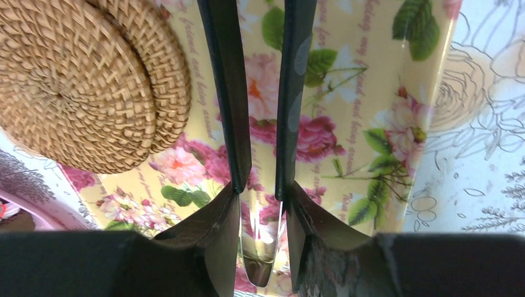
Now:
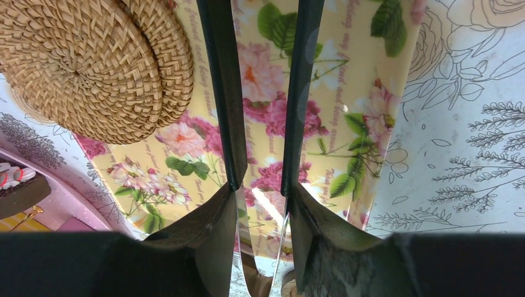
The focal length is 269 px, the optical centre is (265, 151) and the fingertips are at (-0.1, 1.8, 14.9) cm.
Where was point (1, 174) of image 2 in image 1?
out of view
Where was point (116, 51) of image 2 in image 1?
[102, 69]
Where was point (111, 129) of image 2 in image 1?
[99, 157]
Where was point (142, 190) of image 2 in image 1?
[135, 224]
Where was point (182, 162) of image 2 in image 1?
[179, 191]
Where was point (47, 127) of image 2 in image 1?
[38, 161]
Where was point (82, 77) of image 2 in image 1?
[65, 99]
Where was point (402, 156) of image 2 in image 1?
[430, 204]
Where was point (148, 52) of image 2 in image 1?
[138, 68]
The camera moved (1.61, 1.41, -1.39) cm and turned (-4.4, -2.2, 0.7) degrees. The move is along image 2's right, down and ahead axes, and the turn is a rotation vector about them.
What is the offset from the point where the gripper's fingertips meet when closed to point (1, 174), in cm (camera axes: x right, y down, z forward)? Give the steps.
Match in image 1: out of view, so can't triangulate
Depth ≈ 24.7 cm
Right of the camera ≈ -24.5 cm
Down from the camera ≈ 2.2 cm
From the fingertips = (right, down, depth) − fingertips = (-24.5, 2.2, 24.7) − (-0.1, 1.8, 14.9) = (-24.4, 0.4, 9.8) cm
If I closed now, would that point be between the fingertips? no
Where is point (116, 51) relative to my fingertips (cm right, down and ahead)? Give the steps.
Match in image 1: (102, 69)
Lens distortion: small
With the camera's turn undone = (102, 69) rotated by (4.4, 2.2, -0.7) degrees = (111, 50)
Disparity in x = 111 − 116 = -5 px, too small to triangulate
Depth ≈ 13.8 cm
Right of the camera = (x − centre x) × depth / focal length = (116 − 265) × 13.8 / 269 = -7.6 cm
Down from the camera = (y − centre y) × depth / focal length = (51 − 151) × 13.8 / 269 = -5.1 cm
From the fingertips = (right, down, depth) − fingertips = (-7.6, -5.1, 13.8) − (-0.1, 1.8, 14.9) = (-7.5, -6.9, -1.1) cm
If I closed now, would that point be between the fingertips? no
